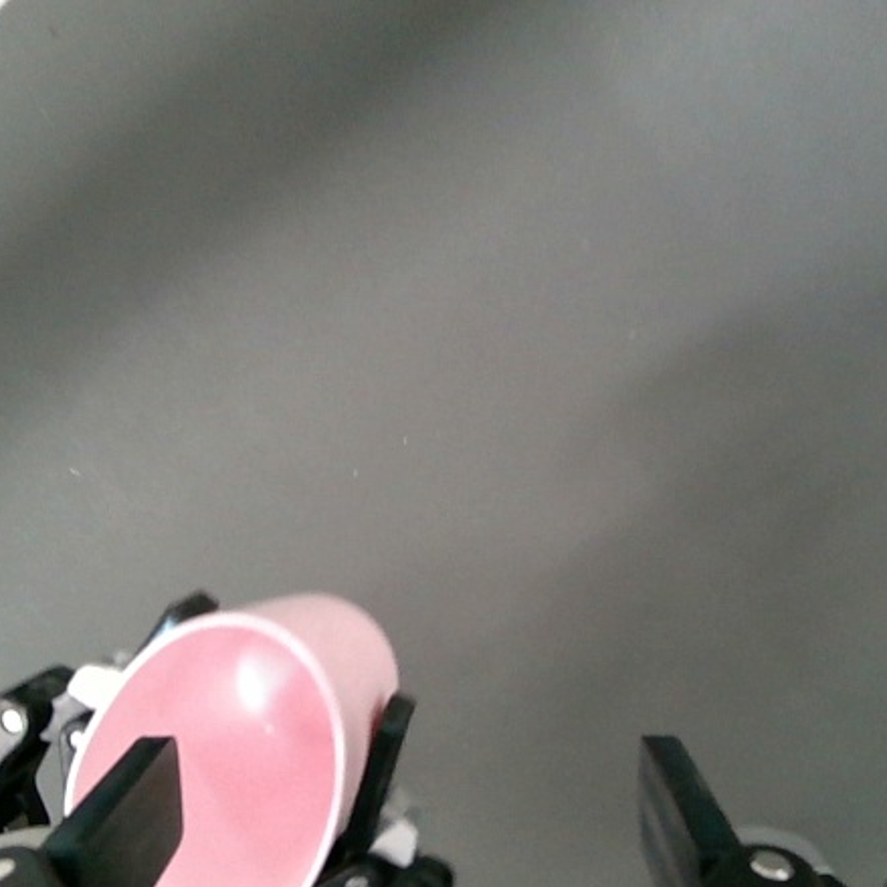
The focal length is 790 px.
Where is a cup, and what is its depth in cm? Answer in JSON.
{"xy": [271, 692], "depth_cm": 24.8}
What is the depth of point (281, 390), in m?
0.532
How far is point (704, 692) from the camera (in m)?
0.552
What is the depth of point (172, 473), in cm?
55.6
